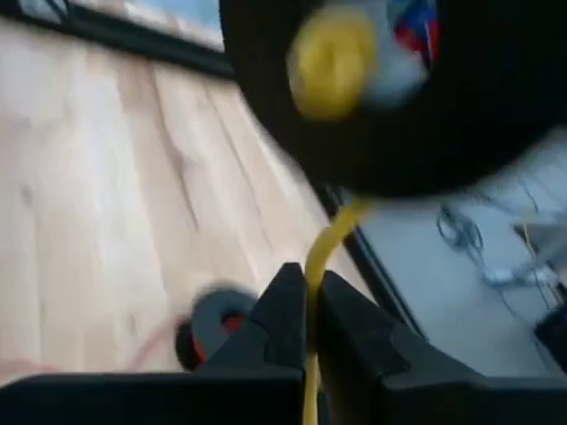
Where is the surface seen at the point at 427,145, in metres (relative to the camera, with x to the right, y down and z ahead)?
(0.027, -0.012, 0.079)

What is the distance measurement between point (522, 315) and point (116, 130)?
93.98 inches

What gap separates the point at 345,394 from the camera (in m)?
0.074

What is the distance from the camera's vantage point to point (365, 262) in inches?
18.35

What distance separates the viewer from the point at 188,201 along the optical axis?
40.7 centimetres

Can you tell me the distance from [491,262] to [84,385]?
9.083 ft

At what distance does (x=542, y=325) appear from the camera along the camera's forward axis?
2.187 m

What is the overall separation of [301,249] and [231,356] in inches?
15.13

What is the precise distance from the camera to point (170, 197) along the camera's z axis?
397mm

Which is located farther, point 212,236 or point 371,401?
point 212,236

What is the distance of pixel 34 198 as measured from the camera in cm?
32.0

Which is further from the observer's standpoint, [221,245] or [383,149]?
[221,245]

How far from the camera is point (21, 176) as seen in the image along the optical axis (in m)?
0.327

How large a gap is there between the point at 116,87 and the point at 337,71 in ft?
1.500

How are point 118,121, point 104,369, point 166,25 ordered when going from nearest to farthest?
point 104,369
point 118,121
point 166,25

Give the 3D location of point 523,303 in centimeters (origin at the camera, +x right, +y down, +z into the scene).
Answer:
(131.5, 50.2, 233.8)

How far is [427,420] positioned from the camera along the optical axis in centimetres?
4.7

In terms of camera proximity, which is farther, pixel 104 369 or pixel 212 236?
pixel 212 236

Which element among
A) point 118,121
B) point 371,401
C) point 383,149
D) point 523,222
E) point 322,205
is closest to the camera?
point 371,401

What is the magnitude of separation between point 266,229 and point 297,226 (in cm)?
4.5

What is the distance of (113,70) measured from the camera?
0.497 metres

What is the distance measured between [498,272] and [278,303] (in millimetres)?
2677

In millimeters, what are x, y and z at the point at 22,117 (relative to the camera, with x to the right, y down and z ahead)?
(-237, -86, 372)
